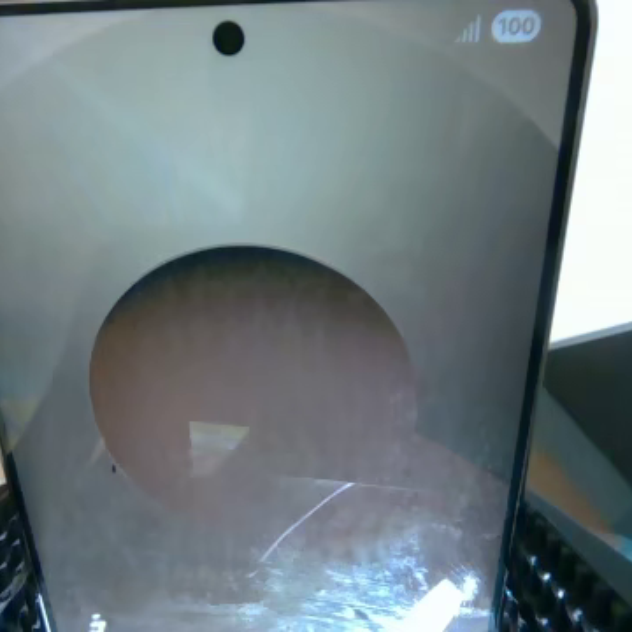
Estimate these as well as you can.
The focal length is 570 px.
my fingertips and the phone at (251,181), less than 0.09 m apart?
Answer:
yes
